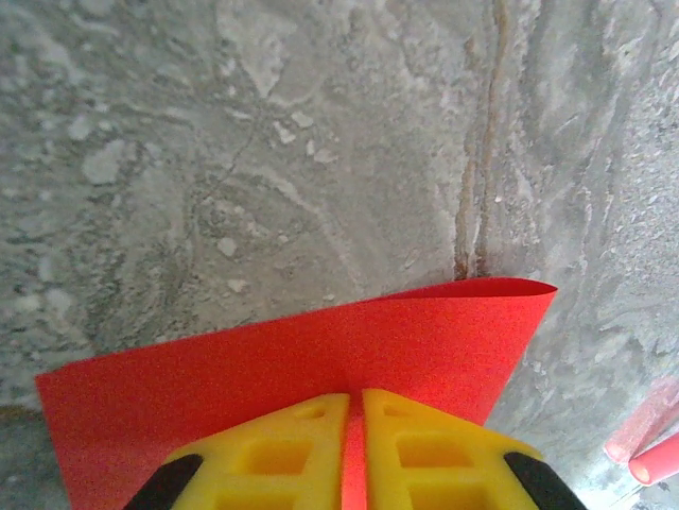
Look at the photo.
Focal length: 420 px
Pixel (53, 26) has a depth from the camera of 3.7 centimetres.
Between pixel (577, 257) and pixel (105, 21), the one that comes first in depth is pixel (105, 21).
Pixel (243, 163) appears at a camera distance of 5.3 centimetres.
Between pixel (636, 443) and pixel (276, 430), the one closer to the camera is pixel (276, 430).
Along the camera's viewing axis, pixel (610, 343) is 16.8 centimetres out.
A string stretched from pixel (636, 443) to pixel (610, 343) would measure 24.6 centimetres.
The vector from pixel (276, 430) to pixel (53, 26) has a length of 6.3 centimetres.
